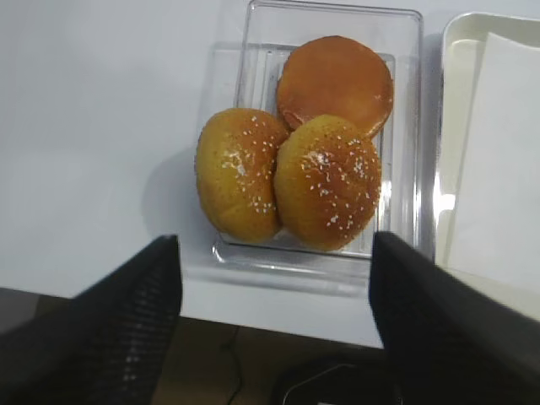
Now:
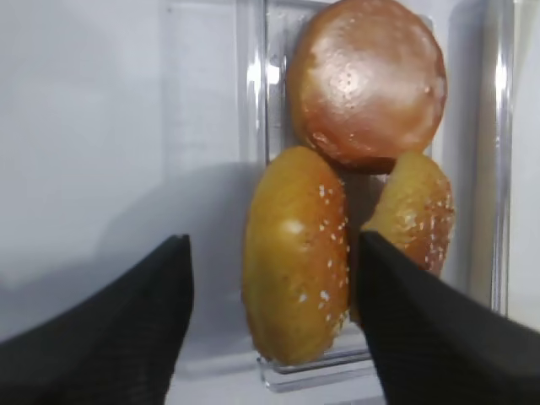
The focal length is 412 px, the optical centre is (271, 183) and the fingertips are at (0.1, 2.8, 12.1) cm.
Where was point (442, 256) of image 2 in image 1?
[345, 179]
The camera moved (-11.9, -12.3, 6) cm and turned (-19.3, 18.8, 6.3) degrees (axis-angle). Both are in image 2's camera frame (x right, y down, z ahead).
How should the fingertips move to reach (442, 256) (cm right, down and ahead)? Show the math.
Match in image 1: (345, 179)
Lens distortion: small
With the camera's turn undone = (345, 179) rotated by (19.3, -18.8, -6.3) degrees = (199, 32)
Shift in x = 199 - 442 = -243 px
Pixels from centre = 199 - 271 = -72 px
Depth = (focal length * move right - pixels from centre * move ahead) / shift = (412 * (-11.9) - (-72) * 6) / (-243) = (-4902.8 - (-432)) / (-243) = -4470.8 / (-243) = 18.4 cm
Right of the camera = (x - centre x) * depth / focal length = (442 - 271) * 18.4 / 412 = 7.6 cm
Down from the camera = (y - centre y) * depth / focal length = (256 - 183) * 18.4 / 412 = 3.3 cm
From the fingertips = (right, down, depth) - fingertips = (7.6, 3.3, 18.4) - (0.1, 2.8, 12.1) = (7.5, 0.5, 6.3) cm
Is that point where the fingertips would close? no
